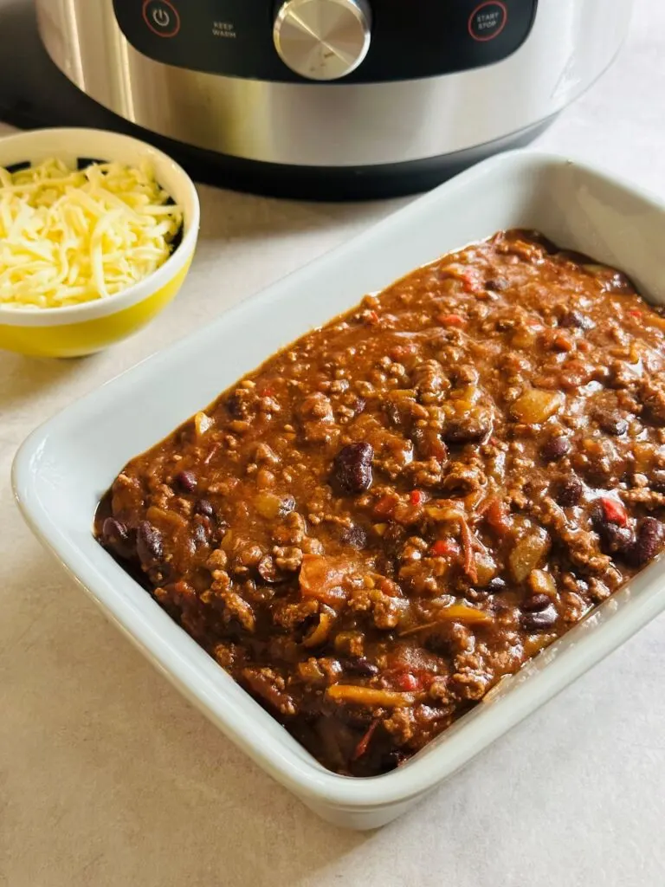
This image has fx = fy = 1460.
width across the kidney bean at [354, 468] (m) = 0.011
